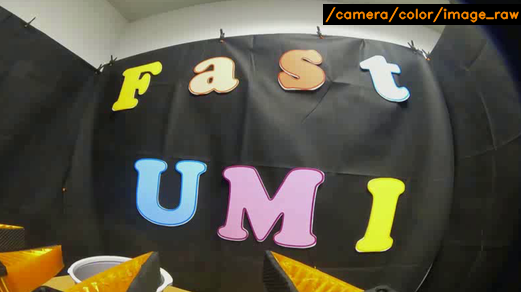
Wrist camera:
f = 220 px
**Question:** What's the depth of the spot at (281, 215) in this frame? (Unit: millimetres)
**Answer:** 838 millimetres

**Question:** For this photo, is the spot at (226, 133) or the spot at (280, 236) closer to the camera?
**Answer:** the spot at (280, 236)

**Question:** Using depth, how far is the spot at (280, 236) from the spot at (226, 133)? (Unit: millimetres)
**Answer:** 590 millimetres

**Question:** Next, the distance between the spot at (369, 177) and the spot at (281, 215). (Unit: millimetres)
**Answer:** 426 millimetres

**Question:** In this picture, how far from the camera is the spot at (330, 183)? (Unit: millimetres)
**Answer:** 850 millimetres

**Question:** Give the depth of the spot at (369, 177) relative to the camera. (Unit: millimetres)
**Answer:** 832 millimetres

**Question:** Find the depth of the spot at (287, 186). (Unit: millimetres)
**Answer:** 871 millimetres

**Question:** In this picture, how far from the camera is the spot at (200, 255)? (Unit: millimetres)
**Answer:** 826 millimetres

